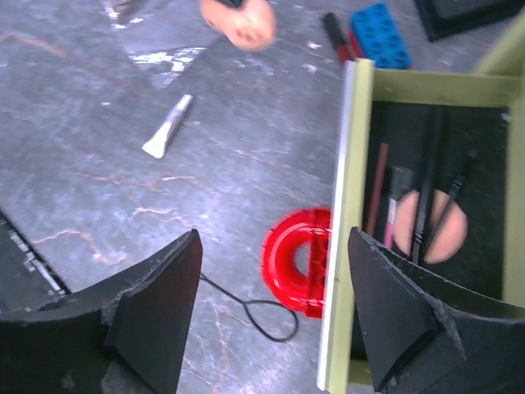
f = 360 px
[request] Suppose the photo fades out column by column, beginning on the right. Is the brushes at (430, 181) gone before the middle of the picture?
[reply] yes
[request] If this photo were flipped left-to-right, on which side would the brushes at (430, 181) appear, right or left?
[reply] left
